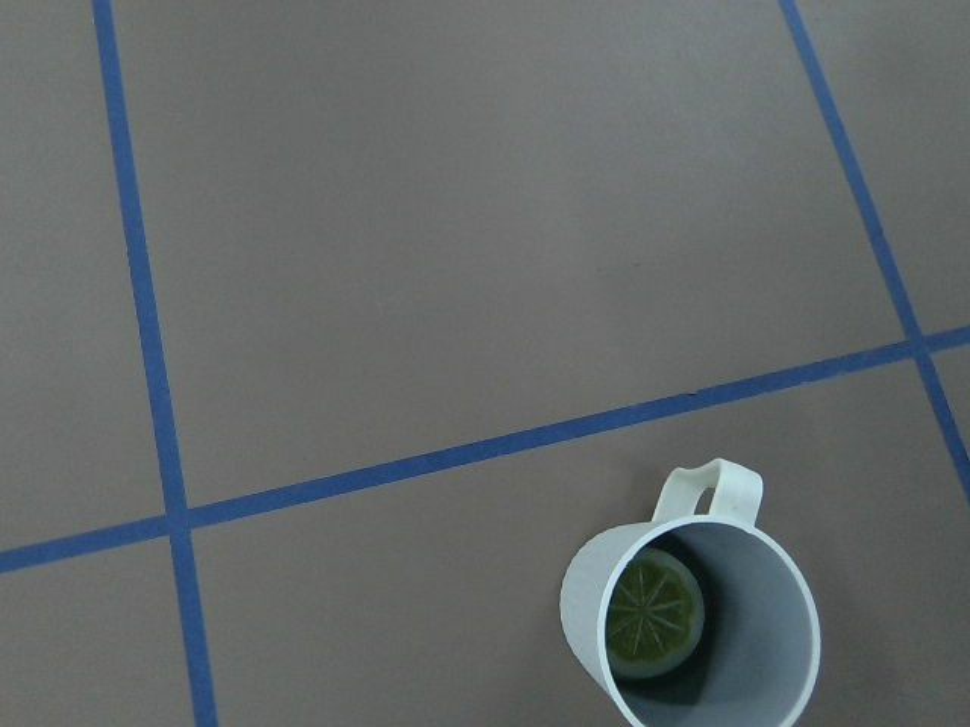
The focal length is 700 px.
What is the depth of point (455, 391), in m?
0.359
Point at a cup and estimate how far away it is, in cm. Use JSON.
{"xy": [749, 674], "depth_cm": 28.9}
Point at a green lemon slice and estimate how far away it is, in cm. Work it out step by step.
Pixel: (655, 614)
Edge pixels: (655, 549), (655, 674)
Apparent span = 674 - 549 = 125 px
Real span ≈ 5.5 cm
Depth = focal length · real span / apparent span = 700 · 5.5 / 125 = 30.8 cm
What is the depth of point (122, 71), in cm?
38.5
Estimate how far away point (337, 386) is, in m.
0.355
